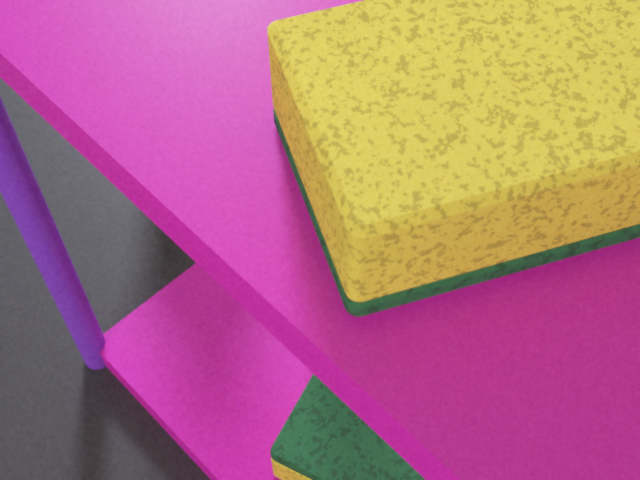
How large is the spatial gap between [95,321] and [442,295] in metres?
0.28

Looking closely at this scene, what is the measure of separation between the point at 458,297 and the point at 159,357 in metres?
0.28

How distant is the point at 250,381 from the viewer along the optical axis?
468 millimetres

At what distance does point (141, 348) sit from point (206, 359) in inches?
1.37

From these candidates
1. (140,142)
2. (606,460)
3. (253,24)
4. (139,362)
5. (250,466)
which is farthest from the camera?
(139,362)

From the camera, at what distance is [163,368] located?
1.550 ft

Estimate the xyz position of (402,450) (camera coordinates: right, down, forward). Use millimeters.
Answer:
(19, 48, 212)

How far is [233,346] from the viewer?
479 millimetres

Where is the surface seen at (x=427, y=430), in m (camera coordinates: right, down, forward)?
(0.023, 0.041, 0.201)

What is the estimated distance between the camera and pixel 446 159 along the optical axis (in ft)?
0.65

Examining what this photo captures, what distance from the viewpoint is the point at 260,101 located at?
0.25m

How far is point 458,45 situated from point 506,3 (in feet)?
0.06

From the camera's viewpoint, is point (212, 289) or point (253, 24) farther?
point (212, 289)

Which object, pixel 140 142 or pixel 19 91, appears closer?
pixel 140 142

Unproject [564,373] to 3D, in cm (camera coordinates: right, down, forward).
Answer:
(5.5, 3.0, 20.8)

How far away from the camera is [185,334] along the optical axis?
1.585 ft

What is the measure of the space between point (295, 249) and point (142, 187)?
4.5 cm

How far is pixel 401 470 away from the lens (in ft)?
1.35

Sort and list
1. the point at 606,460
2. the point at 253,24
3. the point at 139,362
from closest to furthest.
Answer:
the point at 606,460 < the point at 253,24 < the point at 139,362

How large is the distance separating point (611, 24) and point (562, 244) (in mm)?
54

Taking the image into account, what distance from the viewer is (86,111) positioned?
25.3 centimetres

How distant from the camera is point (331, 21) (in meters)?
0.22

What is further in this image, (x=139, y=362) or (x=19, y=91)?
(x=139, y=362)
